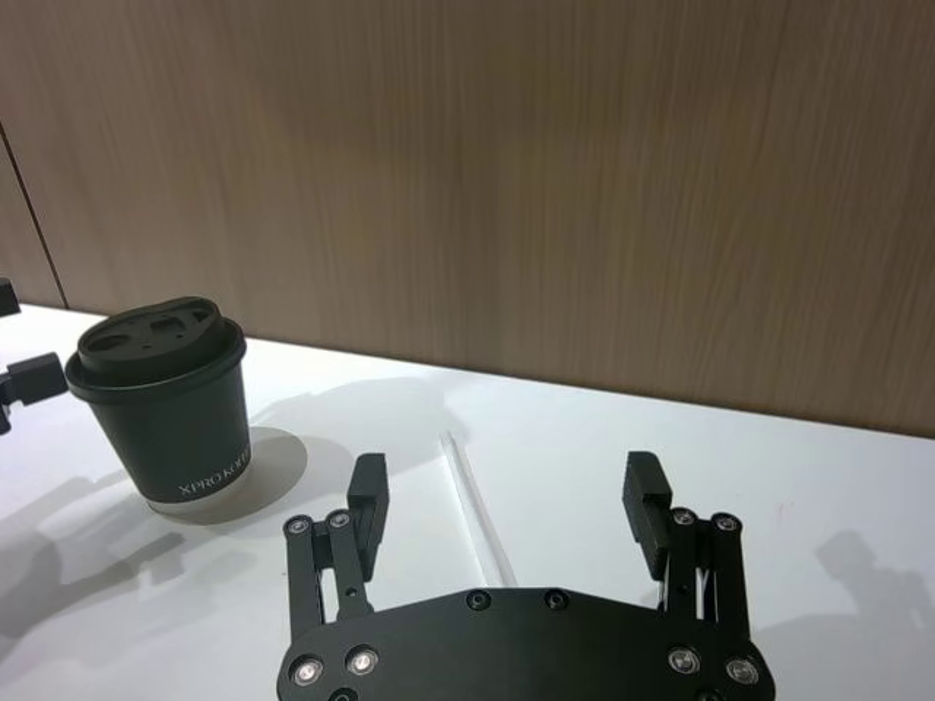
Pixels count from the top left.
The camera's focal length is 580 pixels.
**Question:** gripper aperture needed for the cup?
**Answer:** 84 mm.

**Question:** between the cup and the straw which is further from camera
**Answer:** The straw.

